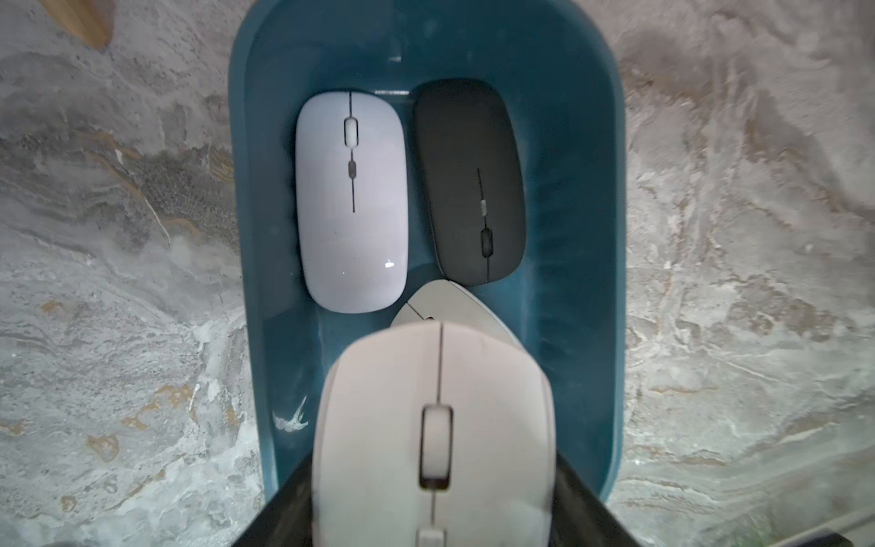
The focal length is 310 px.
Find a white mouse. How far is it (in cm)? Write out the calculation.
Pixel: (351, 158)
Endpoints: (296, 203), (407, 200)
Size in pixels = √((407 − 296)² + (203 − 200)²) = 111 px
Real size ≈ 5.4 cm
Depth = focal length × real size ÷ size in pixels = 310 × 5.4 ÷ 111 = 15.1 cm
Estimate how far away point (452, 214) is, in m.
0.162
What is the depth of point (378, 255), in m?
0.158
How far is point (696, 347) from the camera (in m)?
0.240
